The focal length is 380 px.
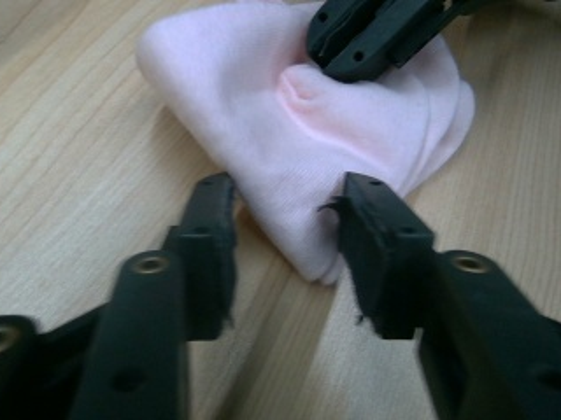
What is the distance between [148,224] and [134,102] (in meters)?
0.047

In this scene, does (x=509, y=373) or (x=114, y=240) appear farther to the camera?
(x=114, y=240)

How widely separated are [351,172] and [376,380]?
56 mm

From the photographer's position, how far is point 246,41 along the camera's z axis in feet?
0.334

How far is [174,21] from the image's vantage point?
0.093 m

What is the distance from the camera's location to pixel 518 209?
0.464 ft

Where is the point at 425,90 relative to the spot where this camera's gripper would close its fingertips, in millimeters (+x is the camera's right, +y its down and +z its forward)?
(44, -42, 17)

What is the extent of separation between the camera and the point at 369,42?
11.9 centimetres

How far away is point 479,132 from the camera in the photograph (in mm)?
157

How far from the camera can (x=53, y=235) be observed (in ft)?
0.330

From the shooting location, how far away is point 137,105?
4.98 inches

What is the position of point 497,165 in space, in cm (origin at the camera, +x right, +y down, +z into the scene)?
(8.3, -1.7, 15.0)

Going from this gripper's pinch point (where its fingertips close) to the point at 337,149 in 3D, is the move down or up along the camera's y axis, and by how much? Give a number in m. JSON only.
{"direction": "up", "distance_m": 0.019}

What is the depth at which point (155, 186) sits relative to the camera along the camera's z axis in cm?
11.4

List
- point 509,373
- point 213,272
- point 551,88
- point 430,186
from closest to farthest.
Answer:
point 509,373, point 213,272, point 430,186, point 551,88

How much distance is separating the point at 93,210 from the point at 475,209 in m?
0.126

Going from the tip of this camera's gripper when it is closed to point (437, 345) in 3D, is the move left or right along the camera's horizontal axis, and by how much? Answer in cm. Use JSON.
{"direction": "right", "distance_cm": 2.3}

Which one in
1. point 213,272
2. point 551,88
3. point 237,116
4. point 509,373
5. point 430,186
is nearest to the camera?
point 509,373

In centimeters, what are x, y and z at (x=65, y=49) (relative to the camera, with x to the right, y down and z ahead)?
(-7.7, -5.7, 13.1)

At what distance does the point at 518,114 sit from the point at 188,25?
0.473 feet

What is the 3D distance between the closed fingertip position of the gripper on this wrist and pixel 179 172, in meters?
0.039

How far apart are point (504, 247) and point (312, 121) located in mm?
79

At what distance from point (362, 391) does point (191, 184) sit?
2.97 inches

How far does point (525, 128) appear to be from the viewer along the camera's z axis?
164mm

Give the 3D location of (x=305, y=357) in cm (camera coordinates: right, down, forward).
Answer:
(0.7, 3.9, 10.0)

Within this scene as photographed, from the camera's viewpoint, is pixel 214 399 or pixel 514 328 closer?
pixel 514 328

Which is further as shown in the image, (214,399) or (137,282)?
(214,399)
